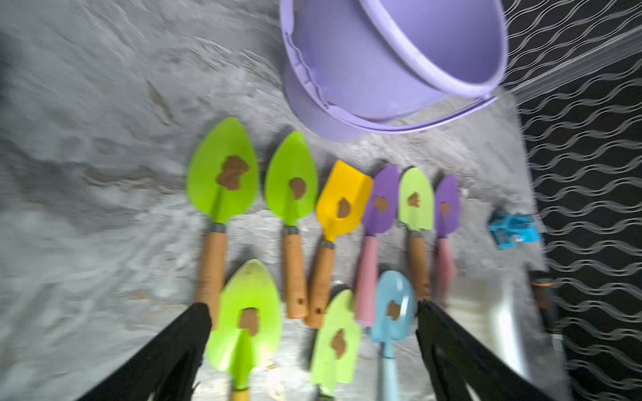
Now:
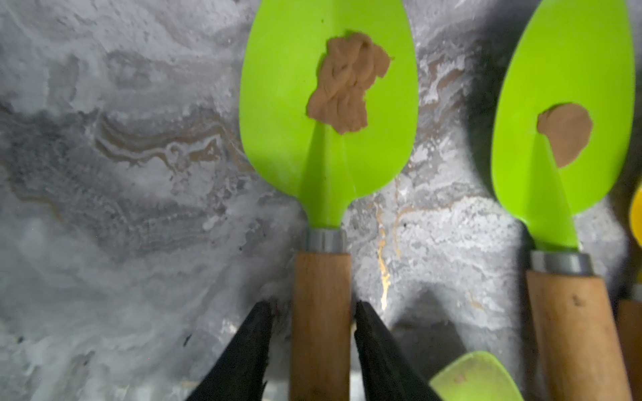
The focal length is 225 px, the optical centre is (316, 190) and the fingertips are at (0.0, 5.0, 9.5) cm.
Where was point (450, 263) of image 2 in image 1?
[254, 235]
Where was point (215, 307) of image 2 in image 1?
[138, 256]
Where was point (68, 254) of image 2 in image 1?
[51, 229]
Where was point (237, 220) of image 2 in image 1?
[154, 215]
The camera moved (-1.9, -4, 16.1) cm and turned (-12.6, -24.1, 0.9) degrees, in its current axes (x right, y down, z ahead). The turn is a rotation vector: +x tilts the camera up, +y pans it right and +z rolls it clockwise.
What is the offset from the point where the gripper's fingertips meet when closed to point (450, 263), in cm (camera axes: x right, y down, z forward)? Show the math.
Match in image 1: (254, 235)
Lens distortion: small
With the camera's turn undone = (254, 235) rotated by (12.6, 24.1, -0.9) degrees = (351, 184)
Disparity in x = 351 - 450 = -99 px
Pixels from centre = 351 - 316 = 35 px
Depth = (focal length * move right - pixels from centre * move ahead) / disparity = (225 * (-1.9) - 35 * 16.1) / (-99) = (-427.5 - 563.5) / (-99) = -991 / (-99) = 10.0 cm
Right of the camera ≈ 6.0 cm
Down from the camera ≈ 3.1 cm
From the fingertips = (right, down, depth) - fingertips = (6.0, 3.1, 10.0) - (0.0, 5.0, 9.5) = (6.0, -1.9, 0.5) cm
Would the fingertips close on that exact spot? no
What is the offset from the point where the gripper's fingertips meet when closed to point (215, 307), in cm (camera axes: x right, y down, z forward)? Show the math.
Match in image 1: (138, 256)
Lens distortion: small
With the camera's turn undone = (138, 256) rotated by (12.6, 24.1, -0.9) degrees = (263, 198)
Disparity in y = 198 - 307 = -109 px
Pixels from centre = 198 - 190 = 8 px
Depth = (focal length * move down - pixels from centre * move ahead) / disparity = (225 * (-4) - 8 * 16.1) / (-109) = (-900 - 128.8) / (-109) = -1028.8 / (-109) = 9.4 cm
Right of the camera ≈ -4.2 cm
Down from the camera ≈ 4.6 cm
From the fingertips = (right, down, depth) - fingertips = (-4.2, 4.6, 9.4) - (0.0, 5.0, 9.5) = (-4.2, -0.4, -0.1) cm
Would the fingertips close on that exact spot? maybe
